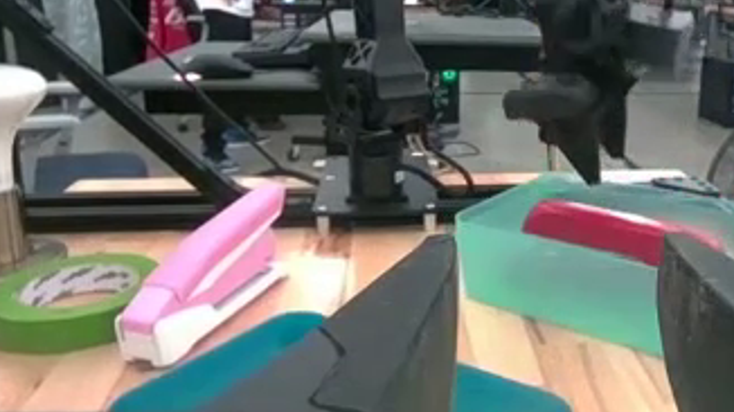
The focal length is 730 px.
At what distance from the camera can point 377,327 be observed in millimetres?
75

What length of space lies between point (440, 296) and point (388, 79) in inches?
24.99

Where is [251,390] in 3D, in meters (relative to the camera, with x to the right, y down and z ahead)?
(-0.009, 0.015, 0.065)

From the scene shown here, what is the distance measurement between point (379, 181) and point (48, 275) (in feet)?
0.998

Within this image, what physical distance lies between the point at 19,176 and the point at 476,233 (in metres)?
0.405

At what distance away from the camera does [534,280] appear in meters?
0.546

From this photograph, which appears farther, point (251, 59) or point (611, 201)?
point (251, 59)

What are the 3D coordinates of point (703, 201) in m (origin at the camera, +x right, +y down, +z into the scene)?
(0.301, -0.002, 0.616)

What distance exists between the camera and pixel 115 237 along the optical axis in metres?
0.756

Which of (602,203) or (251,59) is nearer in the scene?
(602,203)

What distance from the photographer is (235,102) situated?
1.245 metres

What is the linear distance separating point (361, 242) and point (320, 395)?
2.173 feet

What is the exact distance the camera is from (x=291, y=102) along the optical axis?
1.246 m

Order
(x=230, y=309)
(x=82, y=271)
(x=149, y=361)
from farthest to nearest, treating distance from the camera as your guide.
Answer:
1. (x=82, y=271)
2. (x=230, y=309)
3. (x=149, y=361)

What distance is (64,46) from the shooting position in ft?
2.403

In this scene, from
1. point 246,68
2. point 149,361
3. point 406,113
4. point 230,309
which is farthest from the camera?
point 246,68

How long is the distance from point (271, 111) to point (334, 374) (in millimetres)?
1210

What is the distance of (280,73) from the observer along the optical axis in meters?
1.288

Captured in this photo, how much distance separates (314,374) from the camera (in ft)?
0.218

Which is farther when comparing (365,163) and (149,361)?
(365,163)

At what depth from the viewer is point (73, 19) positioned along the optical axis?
4.845m

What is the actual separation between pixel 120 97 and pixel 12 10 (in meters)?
0.117

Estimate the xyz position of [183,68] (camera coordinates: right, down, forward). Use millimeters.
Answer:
(-305, -236, 1289)
